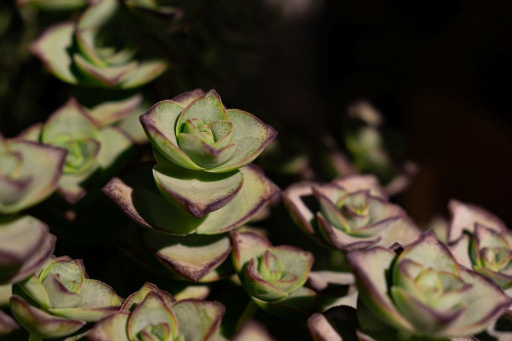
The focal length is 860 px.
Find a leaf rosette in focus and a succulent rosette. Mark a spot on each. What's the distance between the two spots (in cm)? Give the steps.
Leaf rosette in focus: pixel (61, 299), depth ≈ 16.2 cm
Succulent rosette: pixel (195, 182), depth ≈ 17.7 cm
Offset across the image ≈ 3.3 cm
Depth offset = 17.7 − 16.2 = 1.5 cm
Straight-line distance = √(offset across the image² + depth offset²) = √(3.3² + 1.5²) = 3.6 cm
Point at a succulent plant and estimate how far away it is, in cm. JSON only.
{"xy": [349, 213], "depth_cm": 19.4}
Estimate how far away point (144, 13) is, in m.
0.212
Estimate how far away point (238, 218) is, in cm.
18.1
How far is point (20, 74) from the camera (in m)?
0.254
